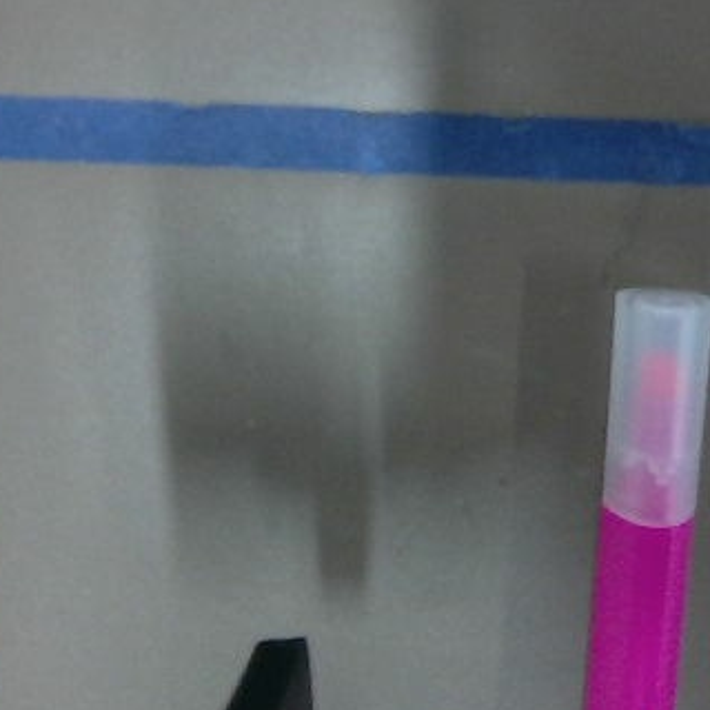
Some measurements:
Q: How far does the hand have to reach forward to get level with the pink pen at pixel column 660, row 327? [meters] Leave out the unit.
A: 0.009
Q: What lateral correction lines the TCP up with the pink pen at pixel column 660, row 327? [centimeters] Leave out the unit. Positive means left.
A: -1.2
